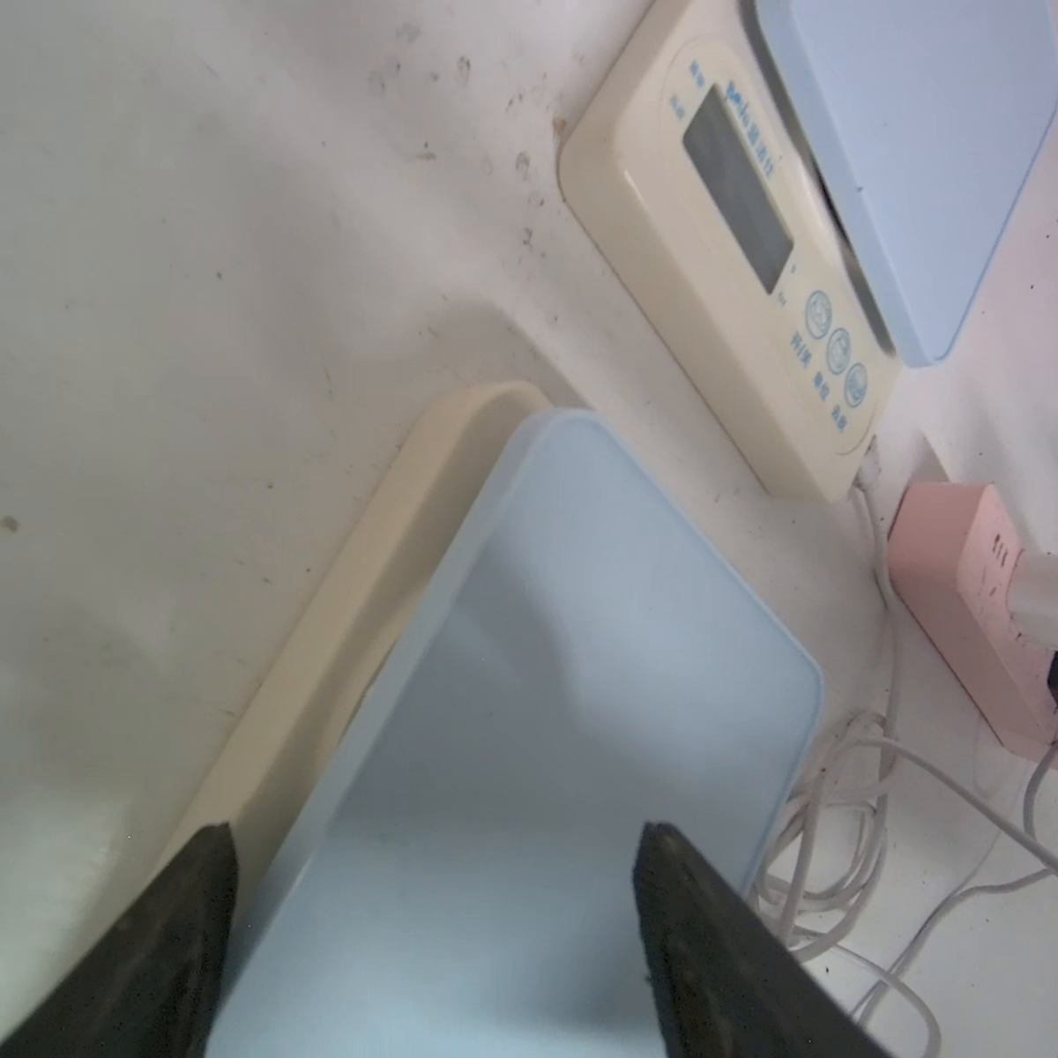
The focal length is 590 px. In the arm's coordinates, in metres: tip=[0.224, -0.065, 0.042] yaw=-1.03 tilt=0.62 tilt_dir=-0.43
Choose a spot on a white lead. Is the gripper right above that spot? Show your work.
White lead: at (880, 532)
Where the gripper would land: (423, 835)
Error right in the image ≈ 0.226 m
Error up in the image ≈ 0.027 m
Image right, in the arm's axes = (cos(yaw), sin(yaw)) = (cos(-1.03), sin(-1.03)) = (0.515, -0.857)
Image up, in the arm's axes = (-sin(yaw), cos(yaw)) = (0.857, 0.515)
Move = error right × image right + error up × image up = 0.226 × (0.515, -0.857) + 0.027 × (0.857, 0.515) = (0.140, -0.180) m
Target = tip + move = (0.224, -0.065) + (0.140, -0.180) = (0.364, -0.245) m
Length of the move = √(0.140² + (-0.180)²) = 0.228 m
Lined up (within 0.02 m)? 0.228 ≥ 0.02, so no
